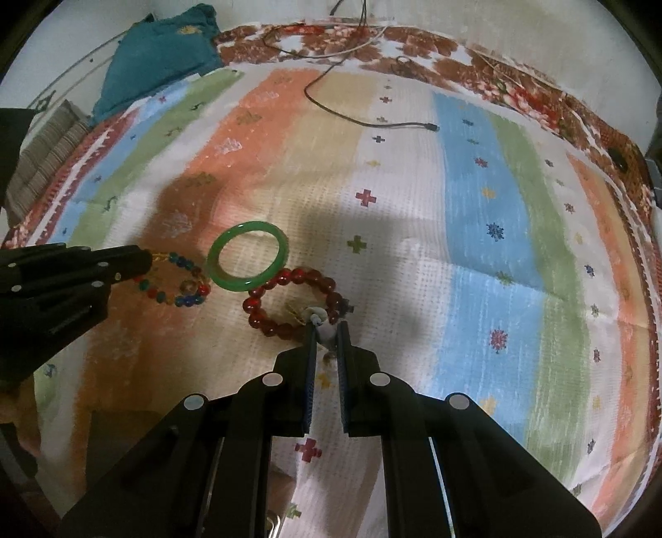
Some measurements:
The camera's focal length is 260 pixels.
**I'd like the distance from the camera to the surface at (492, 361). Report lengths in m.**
Around 0.171 m.

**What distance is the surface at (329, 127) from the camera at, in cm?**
About 29.6 cm.

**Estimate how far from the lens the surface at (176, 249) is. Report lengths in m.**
The camera is 0.218 m from the surface at (176, 249).

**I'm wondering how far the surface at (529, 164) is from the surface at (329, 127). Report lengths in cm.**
Best guess: 32.4 cm.

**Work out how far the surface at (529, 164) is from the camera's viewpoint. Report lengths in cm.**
Somewhere near 29.0 cm.

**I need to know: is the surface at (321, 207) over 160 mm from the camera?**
yep

